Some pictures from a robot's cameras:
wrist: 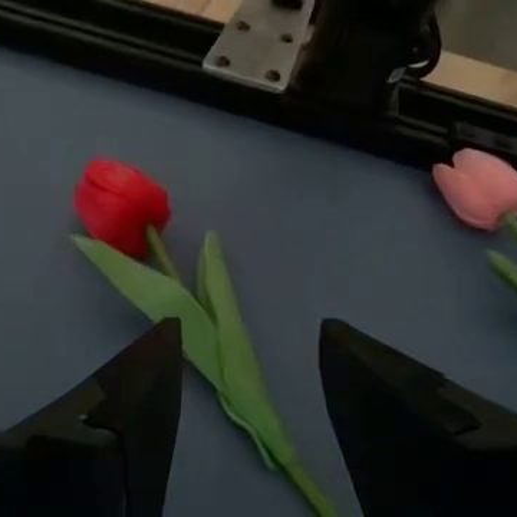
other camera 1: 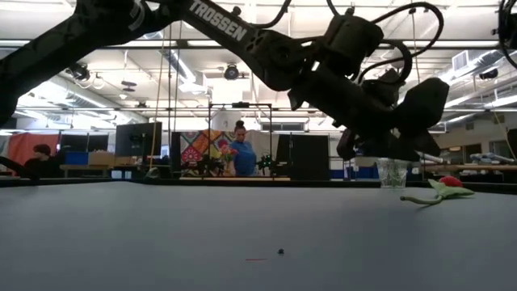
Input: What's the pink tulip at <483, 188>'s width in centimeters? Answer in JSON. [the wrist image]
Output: {"result_cm": 3.4}
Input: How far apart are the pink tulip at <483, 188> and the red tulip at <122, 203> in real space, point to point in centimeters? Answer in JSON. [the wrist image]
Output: {"result_cm": 17.6}
